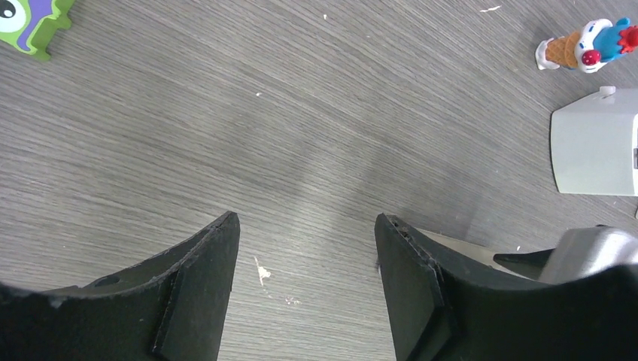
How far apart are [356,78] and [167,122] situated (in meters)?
0.135

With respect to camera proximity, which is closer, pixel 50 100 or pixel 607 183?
pixel 50 100

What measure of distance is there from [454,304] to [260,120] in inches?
7.01

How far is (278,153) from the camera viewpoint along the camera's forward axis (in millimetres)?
230

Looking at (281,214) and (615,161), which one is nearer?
(281,214)

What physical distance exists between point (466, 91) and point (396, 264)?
0.226 meters

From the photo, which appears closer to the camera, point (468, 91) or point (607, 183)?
point (468, 91)

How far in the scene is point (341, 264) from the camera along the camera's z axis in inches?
10.39

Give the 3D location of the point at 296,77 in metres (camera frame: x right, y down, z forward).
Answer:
(-0.016, -0.072, 0.226)

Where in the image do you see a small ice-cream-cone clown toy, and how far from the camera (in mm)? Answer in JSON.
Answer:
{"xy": [584, 46], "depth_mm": 263}

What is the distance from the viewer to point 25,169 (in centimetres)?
17.6

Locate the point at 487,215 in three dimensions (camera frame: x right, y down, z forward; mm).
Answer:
(167, 34, 320)

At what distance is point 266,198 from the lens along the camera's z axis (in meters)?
0.231

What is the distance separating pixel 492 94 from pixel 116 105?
0.301 meters

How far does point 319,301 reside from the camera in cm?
26.2

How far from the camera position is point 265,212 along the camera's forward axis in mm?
232

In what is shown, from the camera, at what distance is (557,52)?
0.290 m

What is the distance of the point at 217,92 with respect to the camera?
20.8cm
